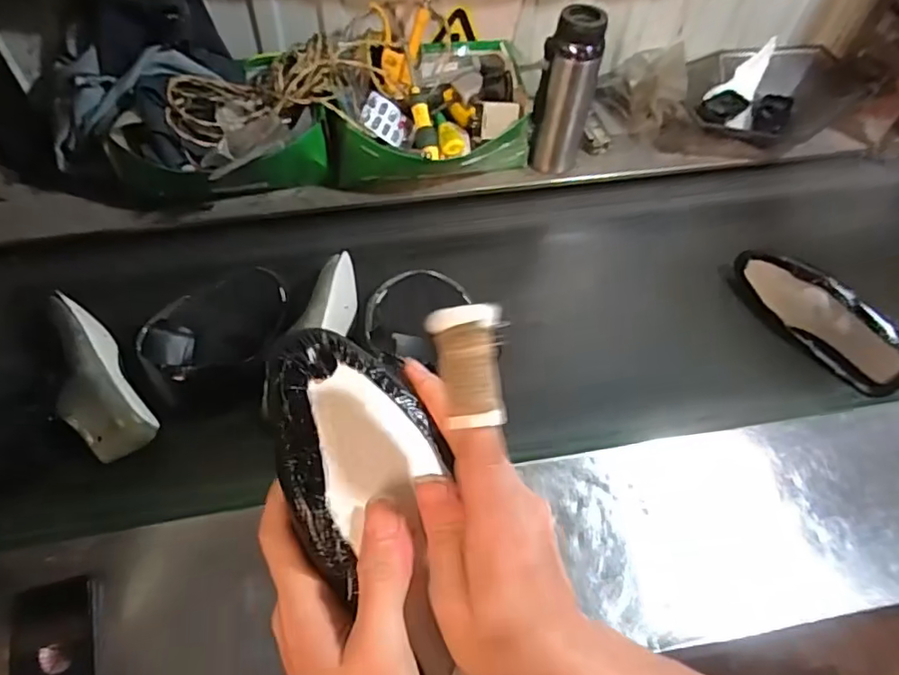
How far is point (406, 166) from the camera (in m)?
0.90
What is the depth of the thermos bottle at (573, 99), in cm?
90.1
